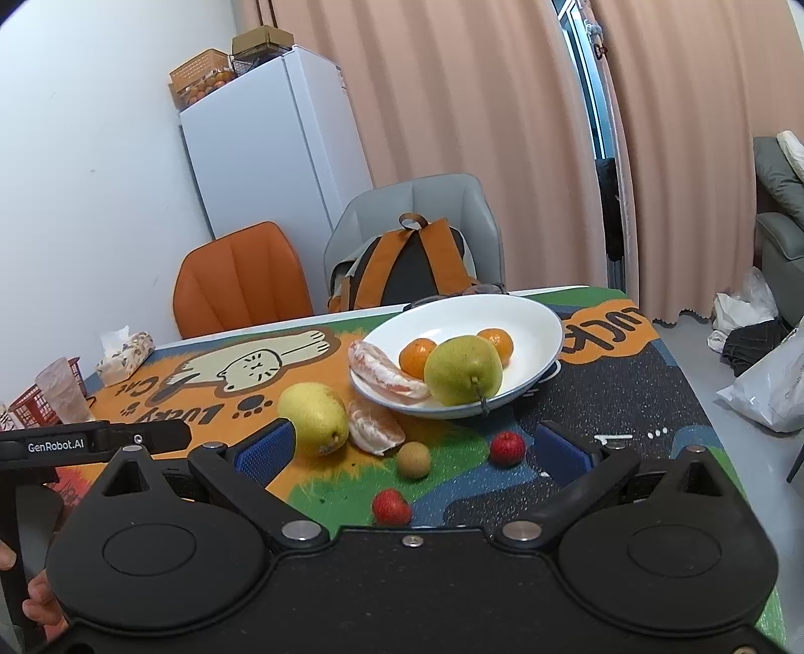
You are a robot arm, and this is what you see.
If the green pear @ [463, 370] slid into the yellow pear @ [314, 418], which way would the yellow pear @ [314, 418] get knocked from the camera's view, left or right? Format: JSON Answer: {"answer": "left"}
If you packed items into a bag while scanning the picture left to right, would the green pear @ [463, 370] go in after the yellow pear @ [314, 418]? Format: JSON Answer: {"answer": "yes"}
